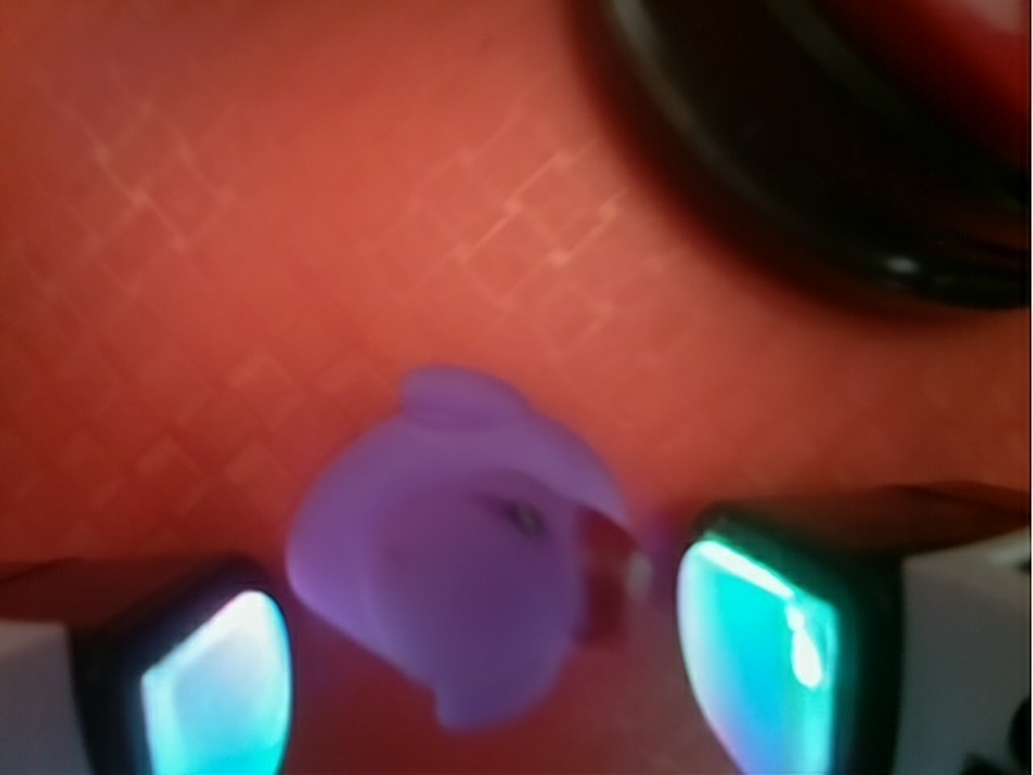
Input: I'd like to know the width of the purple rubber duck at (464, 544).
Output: 3.7 cm.
